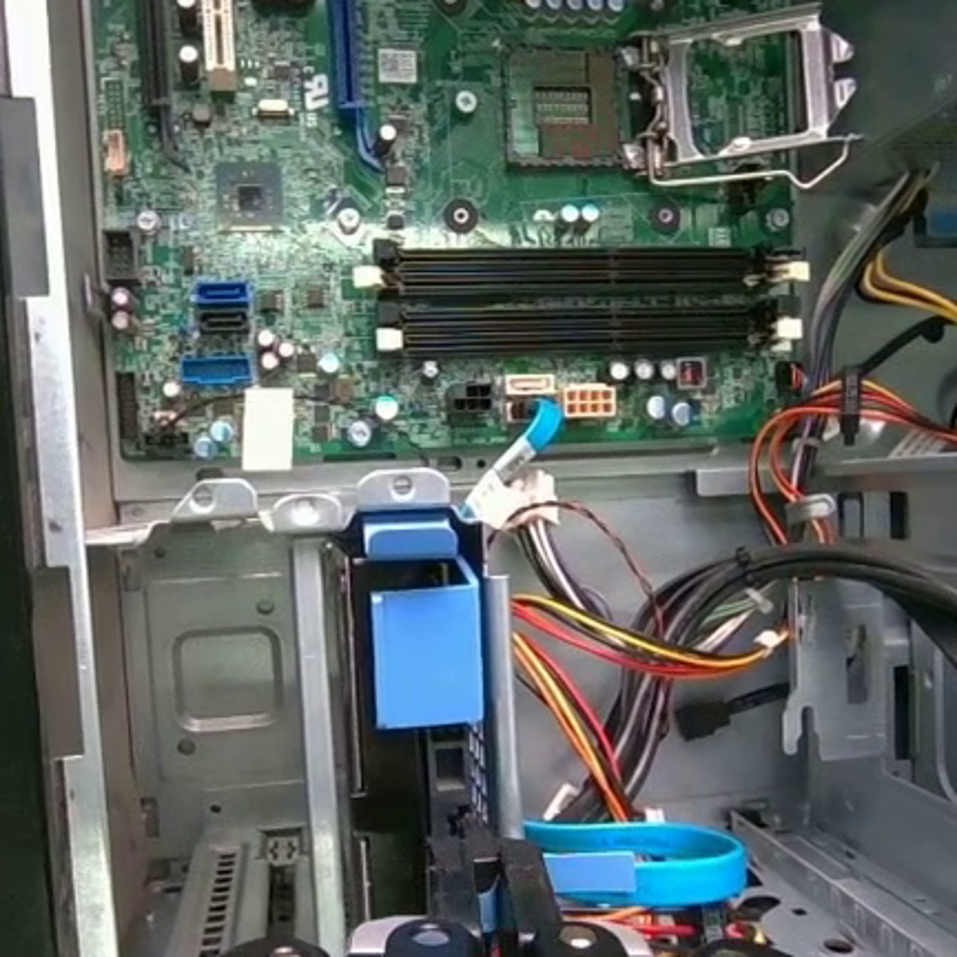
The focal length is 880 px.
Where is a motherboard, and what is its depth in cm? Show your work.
Position in the image: (382, 209)
Edges: (100, 231), (789, 223)
Span in the image = √((789 − 100)² + (231 − 223)²) = 689 px
Actual span ≈ 24.1 cm
Distance = focal length × actual span / span in the image = 880 × 24.1 / 689 = 30.8 cm
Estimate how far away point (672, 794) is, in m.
0.341
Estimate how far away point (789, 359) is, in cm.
32.4
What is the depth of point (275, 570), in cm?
31.2
